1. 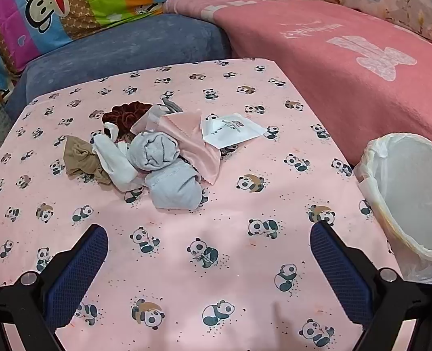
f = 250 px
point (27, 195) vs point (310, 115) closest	point (27, 195)
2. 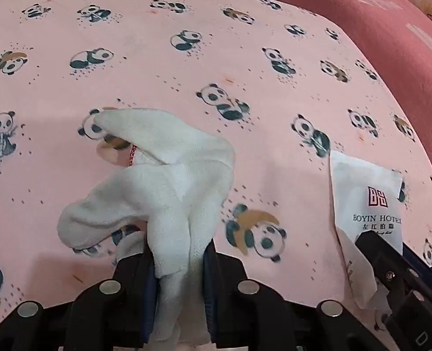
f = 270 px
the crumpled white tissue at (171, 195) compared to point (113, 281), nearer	point (113, 281)
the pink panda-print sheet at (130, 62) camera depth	7.0 in
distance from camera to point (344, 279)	5.6 in
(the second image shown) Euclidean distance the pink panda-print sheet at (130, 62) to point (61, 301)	6.3 in
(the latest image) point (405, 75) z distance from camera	13.5 in
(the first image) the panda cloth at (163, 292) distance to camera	9.3 in
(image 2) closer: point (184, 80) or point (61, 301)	point (61, 301)
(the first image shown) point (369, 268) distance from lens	2.9 in
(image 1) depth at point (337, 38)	21.8 in
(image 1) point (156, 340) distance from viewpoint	8.0 in
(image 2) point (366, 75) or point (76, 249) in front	point (76, 249)
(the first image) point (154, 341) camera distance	7.9 in
